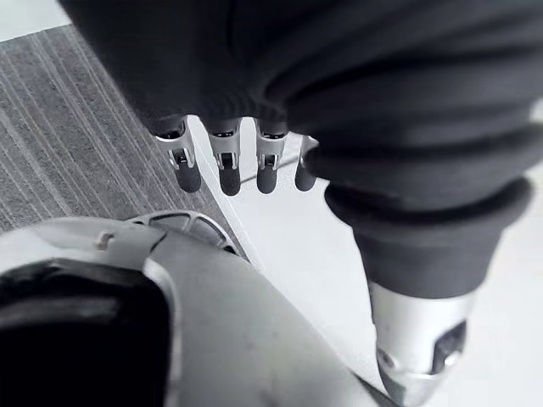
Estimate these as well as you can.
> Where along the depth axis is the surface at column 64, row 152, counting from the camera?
45.4 cm
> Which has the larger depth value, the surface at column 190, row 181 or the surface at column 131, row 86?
the surface at column 190, row 181
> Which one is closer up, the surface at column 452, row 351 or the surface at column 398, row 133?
the surface at column 398, row 133
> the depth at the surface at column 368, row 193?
6.1 cm
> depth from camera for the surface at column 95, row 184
47.8 cm
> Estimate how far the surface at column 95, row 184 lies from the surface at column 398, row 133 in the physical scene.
56.6 cm
